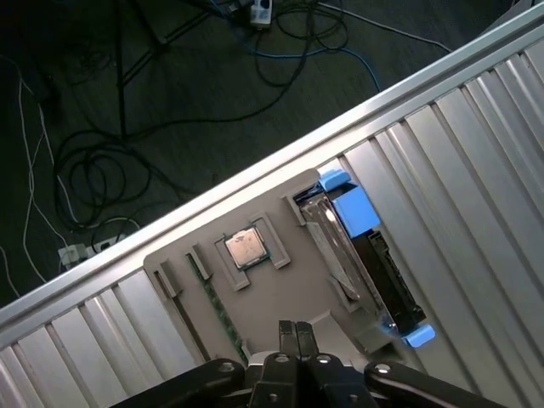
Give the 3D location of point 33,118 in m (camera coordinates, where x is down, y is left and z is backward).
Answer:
(-0.318, 0.847, -1.182)

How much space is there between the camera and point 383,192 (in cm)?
36.3

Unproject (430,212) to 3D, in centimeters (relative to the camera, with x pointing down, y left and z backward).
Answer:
(0.5, -17.2, -36.4)

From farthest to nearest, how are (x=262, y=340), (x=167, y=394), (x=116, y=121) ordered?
(x=116, y=121)
(x=262, y=340)
(x=167, y=394)

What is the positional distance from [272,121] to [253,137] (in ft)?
0.283

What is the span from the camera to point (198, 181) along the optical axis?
118.3 centimetres

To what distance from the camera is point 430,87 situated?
37.0cm

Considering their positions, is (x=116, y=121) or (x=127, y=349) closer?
(x=127, y=349)

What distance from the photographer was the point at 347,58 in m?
1.209

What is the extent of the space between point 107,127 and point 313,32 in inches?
31.92

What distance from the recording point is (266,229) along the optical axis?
13.48 inches

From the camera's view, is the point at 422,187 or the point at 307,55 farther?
the point at 307,55

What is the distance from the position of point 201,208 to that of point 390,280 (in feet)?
0.710

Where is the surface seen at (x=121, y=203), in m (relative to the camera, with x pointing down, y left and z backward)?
(-0.016, 0.527, -1.178)

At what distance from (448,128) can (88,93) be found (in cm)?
121.6

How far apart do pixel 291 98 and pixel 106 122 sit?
660 millimetres

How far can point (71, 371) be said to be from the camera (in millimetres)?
348

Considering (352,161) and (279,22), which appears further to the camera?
(279,22)

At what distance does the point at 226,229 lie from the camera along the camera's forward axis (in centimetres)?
34.7

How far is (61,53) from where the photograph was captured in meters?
1.183

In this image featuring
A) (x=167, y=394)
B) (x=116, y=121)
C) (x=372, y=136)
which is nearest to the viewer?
(x=167, y=394)

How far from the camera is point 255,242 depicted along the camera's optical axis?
33.8 cm

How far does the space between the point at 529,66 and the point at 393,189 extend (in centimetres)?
20.9
